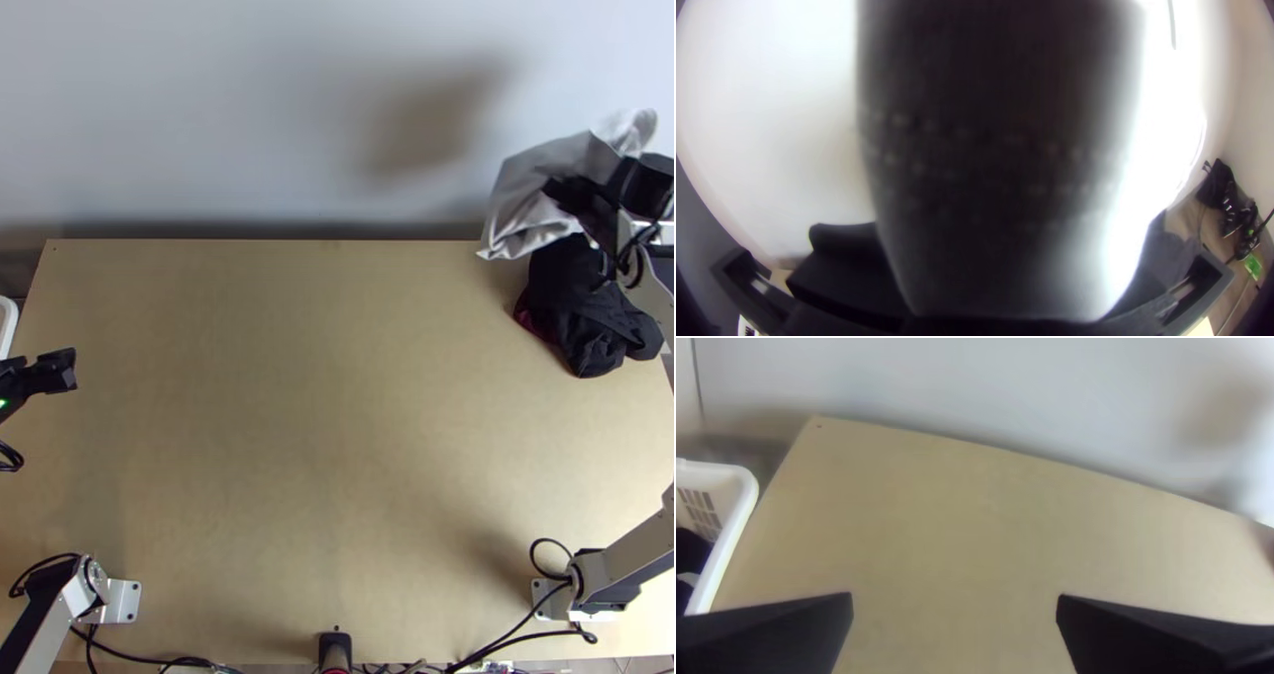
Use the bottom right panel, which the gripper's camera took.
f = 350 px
Between the white basket located at 679,470 and pixel 843,353, the one more in the foreground is the white basket located at 679,470.
Between pixel 979,541 and pixel 1043,354, the one more in the foreground is pixel 979,541.
Between pixel 1054,579 and pixel 1134,668, the one more in the foreground is pixel 1134,668.
Pixel 1018,493 sits 494 millimetres from the camera.
Along the camera's viewing axis, pixel 984,523 is 442 millimetres out.
